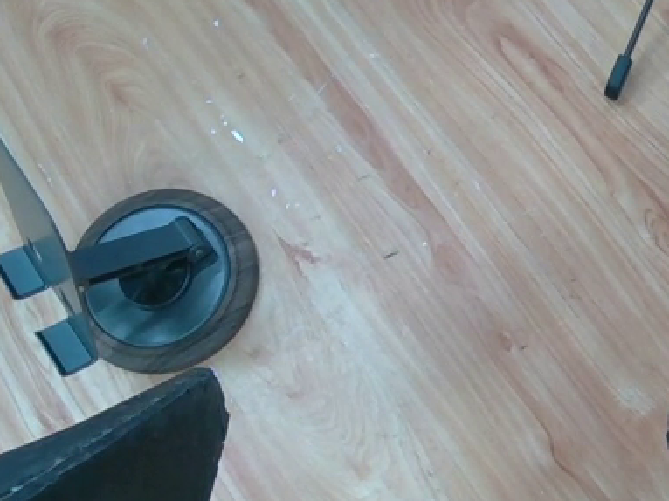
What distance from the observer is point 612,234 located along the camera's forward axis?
357 millimetres

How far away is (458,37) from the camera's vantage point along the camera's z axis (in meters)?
0.408

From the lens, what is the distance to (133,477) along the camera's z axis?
4.56 inches

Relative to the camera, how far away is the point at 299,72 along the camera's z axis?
1.373ft

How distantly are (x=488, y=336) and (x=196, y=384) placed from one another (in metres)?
0.234

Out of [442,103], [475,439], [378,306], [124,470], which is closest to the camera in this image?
[124,470]

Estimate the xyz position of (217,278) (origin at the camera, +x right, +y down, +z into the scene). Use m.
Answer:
(-0.054, 0.014, 0.377)

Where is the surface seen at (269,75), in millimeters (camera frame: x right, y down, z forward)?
(-32, -93, 421)

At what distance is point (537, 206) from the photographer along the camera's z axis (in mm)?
369

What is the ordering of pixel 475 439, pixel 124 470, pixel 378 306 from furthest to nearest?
pixel 378 306 > pixel 475 439 > pixel 124 470

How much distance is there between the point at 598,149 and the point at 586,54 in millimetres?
55

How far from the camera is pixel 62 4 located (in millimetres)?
459

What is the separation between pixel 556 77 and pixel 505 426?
186 millimetres

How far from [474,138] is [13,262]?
0.733ft

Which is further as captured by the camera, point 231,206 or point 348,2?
point 348,2

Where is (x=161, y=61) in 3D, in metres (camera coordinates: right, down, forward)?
(-0.090, -0.101, 0.436)

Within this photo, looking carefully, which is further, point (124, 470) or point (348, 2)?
point (348, 2)

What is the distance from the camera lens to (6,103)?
44.4cm

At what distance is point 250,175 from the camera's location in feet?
1.325

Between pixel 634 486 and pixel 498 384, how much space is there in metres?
0.078

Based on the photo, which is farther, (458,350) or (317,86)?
(317,86)

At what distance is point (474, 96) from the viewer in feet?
1.295

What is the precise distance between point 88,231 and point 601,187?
0.851 ft
